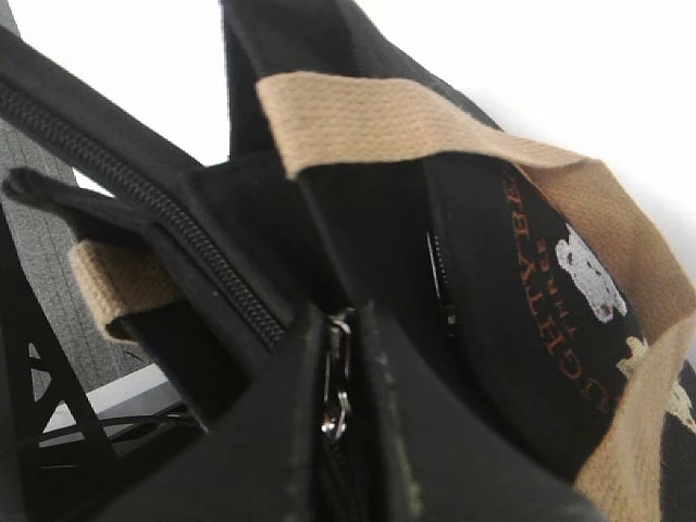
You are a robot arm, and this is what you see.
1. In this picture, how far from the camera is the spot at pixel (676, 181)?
approx. 262 mm
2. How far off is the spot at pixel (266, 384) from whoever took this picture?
approx. 86 mm
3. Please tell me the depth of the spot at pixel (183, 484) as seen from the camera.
approx. 61 mm
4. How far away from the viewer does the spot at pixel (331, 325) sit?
approx. 110 mm
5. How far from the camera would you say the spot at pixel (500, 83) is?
approx. 300 mm
